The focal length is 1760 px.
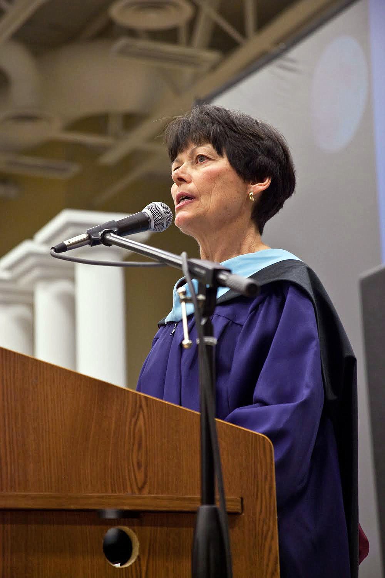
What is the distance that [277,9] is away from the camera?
16.0 metres

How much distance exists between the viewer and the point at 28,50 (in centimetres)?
1650

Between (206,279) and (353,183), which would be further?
(353,183)

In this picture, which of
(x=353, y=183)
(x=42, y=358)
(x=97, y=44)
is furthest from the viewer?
(x=97, y=44)

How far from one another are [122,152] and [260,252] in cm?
1386

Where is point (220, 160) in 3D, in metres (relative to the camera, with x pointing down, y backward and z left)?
(-0.31, -4.17, -0.07)

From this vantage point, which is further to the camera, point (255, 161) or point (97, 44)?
point (97, 44)

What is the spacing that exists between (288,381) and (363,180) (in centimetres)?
334

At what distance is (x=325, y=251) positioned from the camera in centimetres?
701

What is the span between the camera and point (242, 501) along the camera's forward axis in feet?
9.42

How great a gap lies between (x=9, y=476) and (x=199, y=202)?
5.26ft

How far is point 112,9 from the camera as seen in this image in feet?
41.5

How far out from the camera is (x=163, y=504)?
2752 millimetres

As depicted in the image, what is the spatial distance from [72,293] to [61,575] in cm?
748

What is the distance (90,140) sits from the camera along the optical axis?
17812mm

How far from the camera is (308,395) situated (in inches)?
134

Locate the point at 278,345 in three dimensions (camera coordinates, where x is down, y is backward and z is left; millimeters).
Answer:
(113, -3559, -174)

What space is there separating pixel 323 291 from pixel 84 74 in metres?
11.0

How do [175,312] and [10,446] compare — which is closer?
[10,446]

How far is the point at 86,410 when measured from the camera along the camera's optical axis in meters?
2.74

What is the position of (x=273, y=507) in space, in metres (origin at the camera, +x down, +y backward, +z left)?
(0.36, -2.92, -0.14)

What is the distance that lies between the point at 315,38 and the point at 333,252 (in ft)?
3.17

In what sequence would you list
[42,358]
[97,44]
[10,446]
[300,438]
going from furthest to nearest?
1. [97,44]
2. [42,358]
3. [300,438]
4. [10,446]
